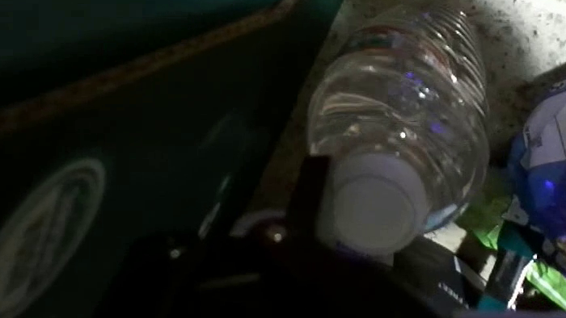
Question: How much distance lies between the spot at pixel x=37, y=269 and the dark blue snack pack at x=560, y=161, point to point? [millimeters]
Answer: Around 214mm

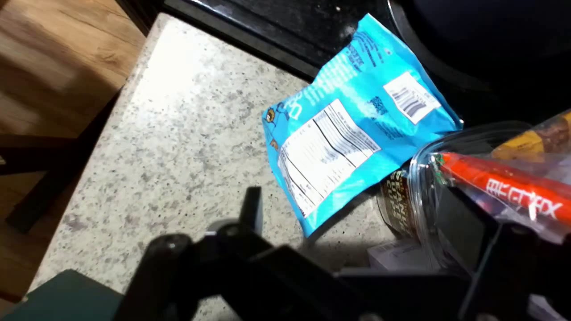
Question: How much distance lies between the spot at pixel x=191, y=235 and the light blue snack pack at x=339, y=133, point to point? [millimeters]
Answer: Around 193mm

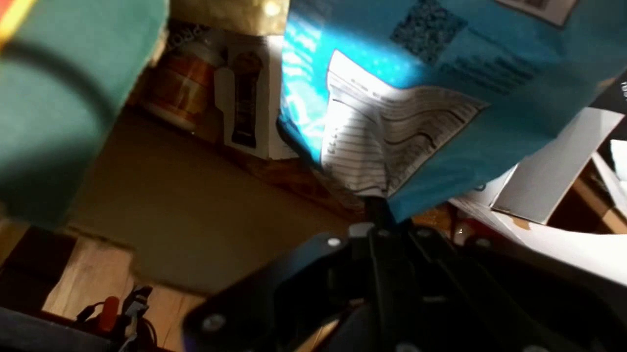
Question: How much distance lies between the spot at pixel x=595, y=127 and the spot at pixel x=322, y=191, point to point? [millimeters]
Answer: Around 210mm

